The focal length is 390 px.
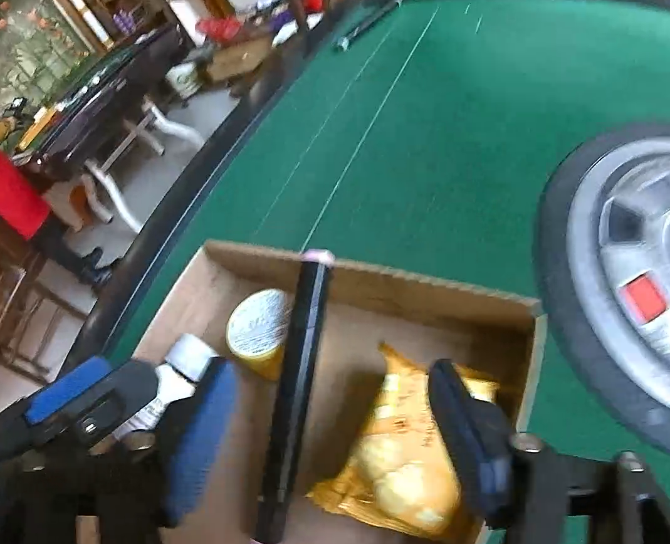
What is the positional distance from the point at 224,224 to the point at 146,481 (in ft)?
0.85

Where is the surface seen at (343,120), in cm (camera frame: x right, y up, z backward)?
(0.7, 13.4, -32.1)

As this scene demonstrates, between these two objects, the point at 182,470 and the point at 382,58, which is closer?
the point at 182,470

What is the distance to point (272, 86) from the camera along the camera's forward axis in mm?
406

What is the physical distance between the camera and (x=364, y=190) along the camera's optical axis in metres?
0.26

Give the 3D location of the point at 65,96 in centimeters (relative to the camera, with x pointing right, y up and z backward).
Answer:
(-146.2, 94.5, -155.4)

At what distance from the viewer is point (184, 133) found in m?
1.79

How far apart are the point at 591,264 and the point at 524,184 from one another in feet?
0.23

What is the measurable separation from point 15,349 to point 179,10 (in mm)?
2479

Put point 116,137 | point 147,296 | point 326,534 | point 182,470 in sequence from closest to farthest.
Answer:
1. point 182,470
2. point 326,534
3. point 147,296
4. point 116,137

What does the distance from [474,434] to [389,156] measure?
0.749 ft

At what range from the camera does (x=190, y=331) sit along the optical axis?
23.6cm

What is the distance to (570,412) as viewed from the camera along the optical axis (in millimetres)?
141

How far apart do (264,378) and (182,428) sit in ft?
0.40

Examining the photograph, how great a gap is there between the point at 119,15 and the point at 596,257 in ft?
11.22

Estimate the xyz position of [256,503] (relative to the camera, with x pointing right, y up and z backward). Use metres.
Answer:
(-0.039, -0.116, -0.166)

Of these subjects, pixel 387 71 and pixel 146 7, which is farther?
pixel 146 7

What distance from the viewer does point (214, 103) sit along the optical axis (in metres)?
2.31

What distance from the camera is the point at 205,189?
1.105ft

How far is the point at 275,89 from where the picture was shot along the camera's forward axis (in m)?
0.40

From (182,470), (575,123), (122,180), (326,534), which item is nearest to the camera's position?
(182,470)

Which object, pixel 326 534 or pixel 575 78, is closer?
pixel 326 534

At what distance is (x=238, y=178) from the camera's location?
0.33m
